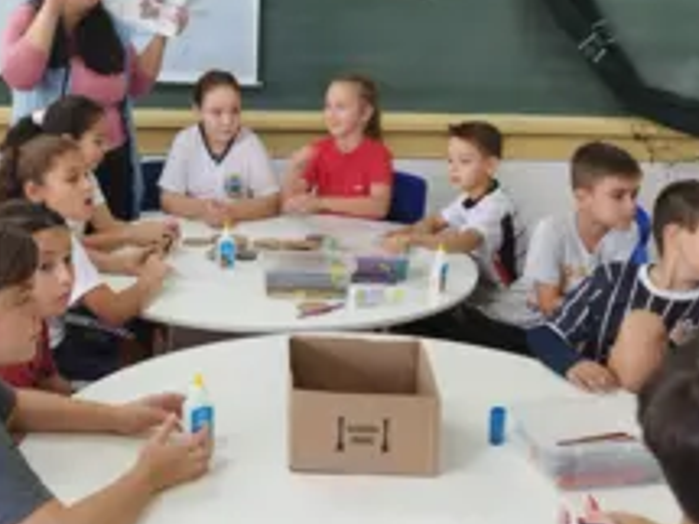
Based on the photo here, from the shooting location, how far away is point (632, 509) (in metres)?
1.37

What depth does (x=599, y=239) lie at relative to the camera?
282 centimetres

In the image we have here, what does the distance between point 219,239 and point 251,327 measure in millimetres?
694

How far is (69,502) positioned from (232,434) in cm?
30

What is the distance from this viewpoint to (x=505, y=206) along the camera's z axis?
307 cm

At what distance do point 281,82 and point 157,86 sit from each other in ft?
1.43

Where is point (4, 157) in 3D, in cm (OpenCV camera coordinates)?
(-87, -26, 269)

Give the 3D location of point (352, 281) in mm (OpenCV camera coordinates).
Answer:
(-1, 40, 2525)

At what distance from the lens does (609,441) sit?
151cm

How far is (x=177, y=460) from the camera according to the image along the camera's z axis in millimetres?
1407

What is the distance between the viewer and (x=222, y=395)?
5.81ft

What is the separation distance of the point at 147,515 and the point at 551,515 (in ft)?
1.60

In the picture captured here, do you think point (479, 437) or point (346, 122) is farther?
point (346, 122)

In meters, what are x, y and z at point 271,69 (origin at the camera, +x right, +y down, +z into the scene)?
(-0.29, -0.68, 3.84)

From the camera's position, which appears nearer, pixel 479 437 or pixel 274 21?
pixel 479 437

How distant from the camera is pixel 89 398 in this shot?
67.8 inches

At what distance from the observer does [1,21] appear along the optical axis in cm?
367

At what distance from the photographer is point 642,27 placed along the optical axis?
12.7 ft

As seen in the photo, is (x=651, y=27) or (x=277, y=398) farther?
(x=651, y=27)

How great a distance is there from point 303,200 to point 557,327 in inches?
51.3

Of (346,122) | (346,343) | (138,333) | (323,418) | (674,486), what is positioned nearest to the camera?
(674,486)

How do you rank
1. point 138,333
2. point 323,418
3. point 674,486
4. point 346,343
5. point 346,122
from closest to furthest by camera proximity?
point 674,486 → point 323,418 → point 346,343 → point 138,333 → point 346,122

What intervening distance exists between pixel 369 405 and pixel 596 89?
2714mm
